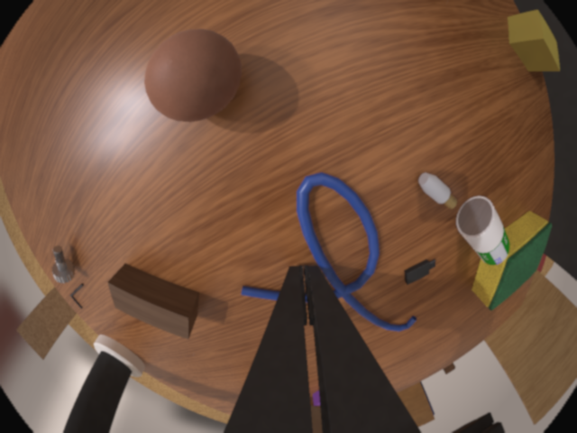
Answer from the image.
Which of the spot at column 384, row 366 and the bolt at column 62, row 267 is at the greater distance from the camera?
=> The spot at column 384, row 366.
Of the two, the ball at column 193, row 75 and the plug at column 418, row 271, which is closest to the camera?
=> The ball.
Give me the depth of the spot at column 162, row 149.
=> 10.0 centimetres.
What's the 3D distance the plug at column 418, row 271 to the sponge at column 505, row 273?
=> 9.5 centimetres.
